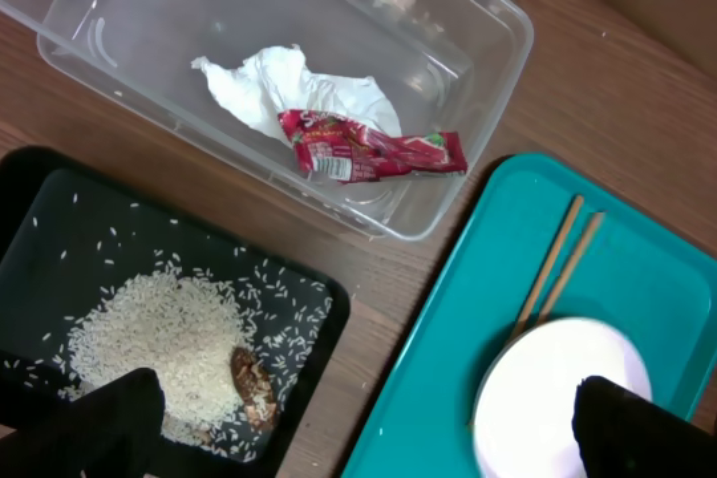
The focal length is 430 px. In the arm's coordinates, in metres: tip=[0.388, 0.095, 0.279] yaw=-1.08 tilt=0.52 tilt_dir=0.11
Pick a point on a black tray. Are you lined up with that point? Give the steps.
Black tray: at (24, 226)
Going straight down, the gripper lands at: (301, 285)
Offset right in the picture ≈ -0.211 m
Offset up in the picture ≈ 0.047 m
Picture right, in the arm's axes = (cos(yaw), sin(yaw)) = (cos(-1.08), sin(-1.08)) = (0.471, -0.882)
Picture up, in the arm's axes = (-sin(yaw), cos(yaw)) = (0.882, 0.471)
Move = offset right × picture right + offset up × picture up = -0.211 × (0.471, -0.882) + 0.047 × (0.882, 0.471) = (-0.058, 0.208) m
Target = tip + move = (0.388, 0.095) + (-0.058, 0.208) = (0.330, 0.303) m
Distance to move = √((-0.058)² + 0.208²) = 0.216 m
Lined up (within 0.02 m)? 0.216 ≥ 0.02, so no
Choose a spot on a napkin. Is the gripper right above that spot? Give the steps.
Napkin: at (263, 80)
Going straight down, the gripper lands at: (301, 285)
Offset right in the picture ≈ -0.032 m
Offset up in the picture ≈ 0.157 m
Picture right, in the arm's axes = (cos(yaw), sin(yaw)) = (cos(-1.08), sin(-1.08)) = (0.471, -0.882)
Picture up, in the arm's axes = (-sin(yaw), cos(yaw)) = (0.882, 0.471)
Move = offset right × picture right + offset up × picture up = -0.032 × (0.471, -0.882) + 0.157 × (0.882, 0.471) = (0.123, 0.102) m
Target = tip + move = (0.388, 0.095) + (0.123, 0.102) = (0.511, 0.197) m
Distance to move = √(0.123² + 0.102²) = 0.160 m
Lined up (within 0.02 m)? 0.160 ≥ 0.02, so no
